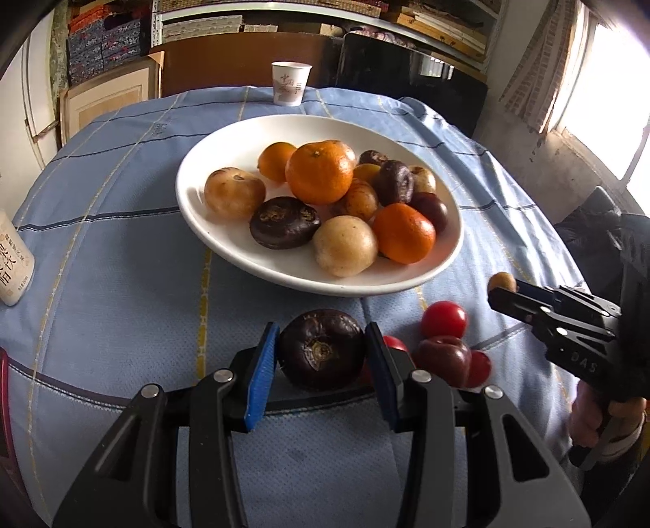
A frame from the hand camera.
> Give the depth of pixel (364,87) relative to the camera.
0.995 m
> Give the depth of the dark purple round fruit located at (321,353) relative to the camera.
0.105 m
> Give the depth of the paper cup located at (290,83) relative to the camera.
0.355 m
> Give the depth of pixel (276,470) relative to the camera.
0.098 m
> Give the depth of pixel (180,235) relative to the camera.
0.179 m
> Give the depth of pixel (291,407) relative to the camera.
0.123 m
